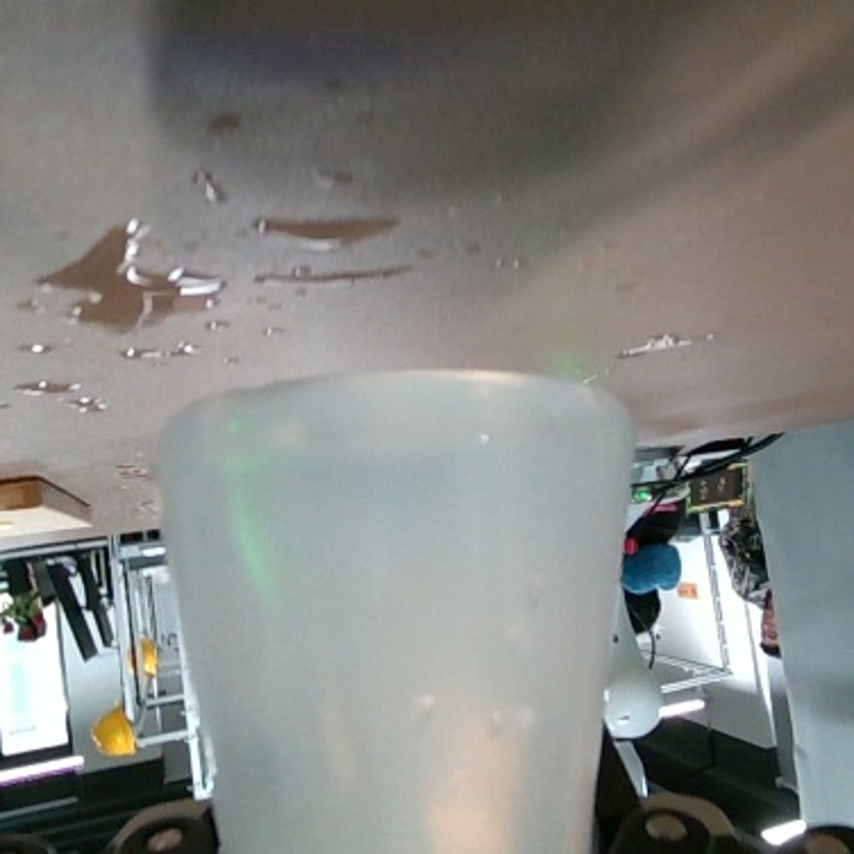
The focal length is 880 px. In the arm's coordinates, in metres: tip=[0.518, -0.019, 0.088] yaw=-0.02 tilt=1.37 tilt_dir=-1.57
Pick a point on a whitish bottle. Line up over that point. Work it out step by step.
Whitish bottle: at (391, 650)
Going straight down, the gripper lands at: (384, 259)
Error right in the image ≈ 0.001 m
Error up in the image ≈ 0.060 m (measured parallel to the ground, though from here the point appears below the landing spot)
Image right, in the arm's axes = (cos(yaw), sin(yaw)) = (cos(-0.02), sin(-0.02)) = (1.000, -0.020)
Image up, in the arm's axes = (-sin(yaw), cos(yaw)) = (0.020, 1.000)
Move = error right × image right + error up × image up = 0.001 × (1.000, -0.020) + 0.060 × (0.020, 1.000) = (0.002, 0.060) m
Target = tip + move = (0.518, -0.019) + (0.002, 0.060) = (0.520, 0.041) m
Length of the move = √(0.002² + 0.060²) = 0.060 m
Lined up to begin with (within 0.02 m)? 0.060 ≥ 0.02, so no
